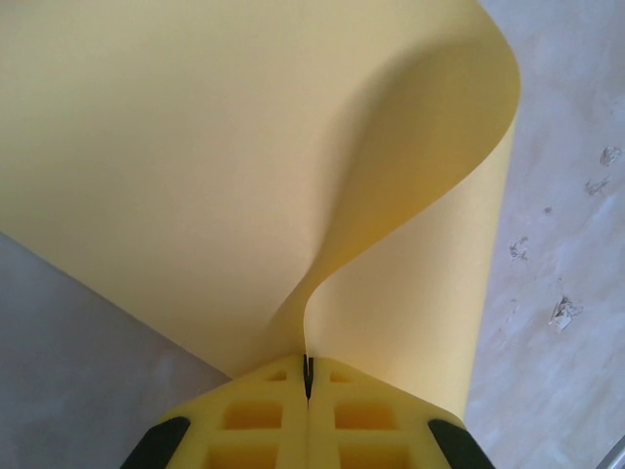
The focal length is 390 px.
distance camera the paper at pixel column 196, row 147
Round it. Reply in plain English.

The camera is separated from the paper at pixel column 196, row 147 by 7 centimetres.

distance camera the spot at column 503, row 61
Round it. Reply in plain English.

The camera is separated from the spot at column 503, row 61 by 10 centimetres.

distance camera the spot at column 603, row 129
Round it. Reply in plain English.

The camera is separated from the spot at column 603, row 129 by 12 centimetres.

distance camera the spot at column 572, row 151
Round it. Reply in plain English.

The camera is separated from the spot at column 572, row 151 by 12 centimetres.

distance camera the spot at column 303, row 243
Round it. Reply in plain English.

The camera is separated from the spot at column 303, row 243 by 8 centimetres.

